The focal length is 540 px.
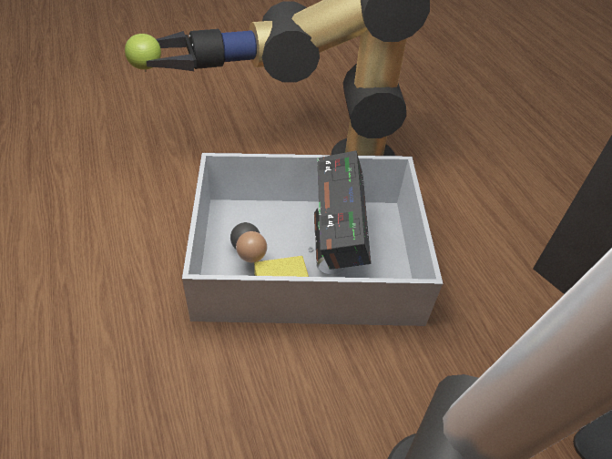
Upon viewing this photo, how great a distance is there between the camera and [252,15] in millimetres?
1656

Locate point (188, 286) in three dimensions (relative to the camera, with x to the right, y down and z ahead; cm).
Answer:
(-18.3, 8.9, 83.6)

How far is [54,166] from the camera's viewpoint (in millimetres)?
1151

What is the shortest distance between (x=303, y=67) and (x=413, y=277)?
0.44m

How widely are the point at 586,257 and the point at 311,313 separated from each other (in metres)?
0.41

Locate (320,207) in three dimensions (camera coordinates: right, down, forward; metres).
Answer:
(0.024, -0.038, 0.928)

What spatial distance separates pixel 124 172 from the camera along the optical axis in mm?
1149

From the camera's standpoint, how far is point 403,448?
755mm

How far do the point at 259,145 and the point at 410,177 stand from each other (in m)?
0.38

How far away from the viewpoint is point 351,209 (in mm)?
910

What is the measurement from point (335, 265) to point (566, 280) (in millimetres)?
344

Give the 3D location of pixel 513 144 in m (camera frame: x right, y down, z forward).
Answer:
(0.476, -0.196, 1.283)

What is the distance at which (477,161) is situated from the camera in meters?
1.23

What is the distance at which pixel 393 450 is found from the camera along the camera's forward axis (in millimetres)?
754

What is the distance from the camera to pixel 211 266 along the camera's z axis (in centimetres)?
98.7

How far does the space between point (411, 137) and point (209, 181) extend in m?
0.50

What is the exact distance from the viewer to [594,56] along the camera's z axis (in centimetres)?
157.2
